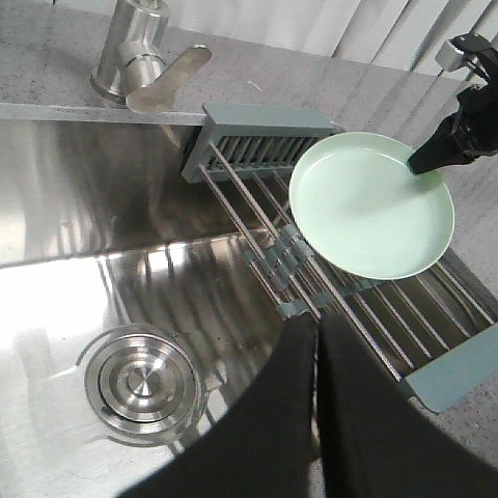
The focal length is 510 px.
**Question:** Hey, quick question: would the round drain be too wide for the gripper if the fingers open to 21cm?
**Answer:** No.

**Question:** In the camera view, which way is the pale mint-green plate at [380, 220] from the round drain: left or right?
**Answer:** right

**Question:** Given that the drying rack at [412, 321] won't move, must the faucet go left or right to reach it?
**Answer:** right

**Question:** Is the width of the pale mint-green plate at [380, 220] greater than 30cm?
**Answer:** No.

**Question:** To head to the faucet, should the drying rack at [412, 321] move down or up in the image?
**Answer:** up

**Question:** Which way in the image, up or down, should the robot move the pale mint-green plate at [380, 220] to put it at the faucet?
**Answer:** up

